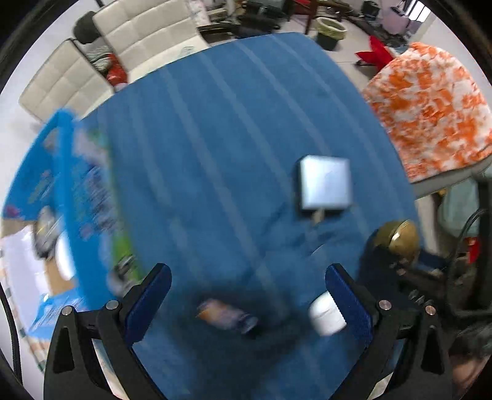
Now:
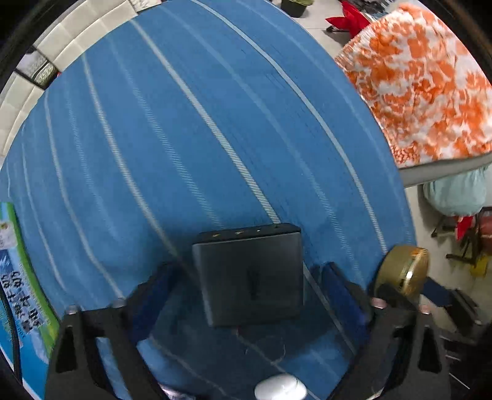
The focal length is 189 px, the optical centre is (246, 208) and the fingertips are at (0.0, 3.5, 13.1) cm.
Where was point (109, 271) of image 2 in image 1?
[225, 183]
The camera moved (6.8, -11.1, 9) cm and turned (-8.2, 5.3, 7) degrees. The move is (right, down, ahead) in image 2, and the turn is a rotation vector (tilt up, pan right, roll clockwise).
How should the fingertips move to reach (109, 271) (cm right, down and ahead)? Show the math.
Match in image 1: (225, 183)
Lens distortion: too large to triangulate
Estimated depth ≈ 12.6 cm
Right of the camera ≈ -12.1 cm
Down from the camera ≈ 5.6 cm
From the fingertips = (right, down, depth) - fingertips = (-12.1, 5.6, 12.6) - (0.0, 3.5, 13.1) = (-12.1, 2.1, -0.5) cm
Between the fingers? no
